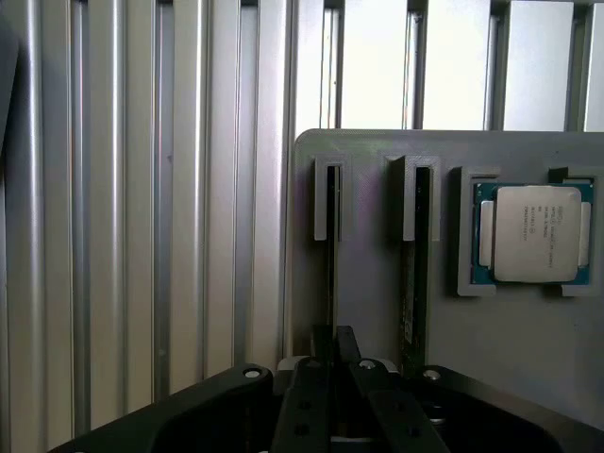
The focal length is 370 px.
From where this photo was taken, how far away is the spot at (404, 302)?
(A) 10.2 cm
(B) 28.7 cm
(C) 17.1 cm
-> C
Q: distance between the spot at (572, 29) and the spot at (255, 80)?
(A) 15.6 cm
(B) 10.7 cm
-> A
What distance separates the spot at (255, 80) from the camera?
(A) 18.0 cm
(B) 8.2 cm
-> A
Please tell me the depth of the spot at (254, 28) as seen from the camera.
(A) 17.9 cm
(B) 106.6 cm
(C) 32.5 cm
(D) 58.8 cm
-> A
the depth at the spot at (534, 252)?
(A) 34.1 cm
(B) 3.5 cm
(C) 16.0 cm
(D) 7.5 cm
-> C
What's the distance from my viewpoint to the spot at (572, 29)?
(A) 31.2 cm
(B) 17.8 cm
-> B
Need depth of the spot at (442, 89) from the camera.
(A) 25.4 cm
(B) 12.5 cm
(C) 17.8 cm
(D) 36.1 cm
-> C
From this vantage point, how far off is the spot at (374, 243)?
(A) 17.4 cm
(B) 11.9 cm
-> A
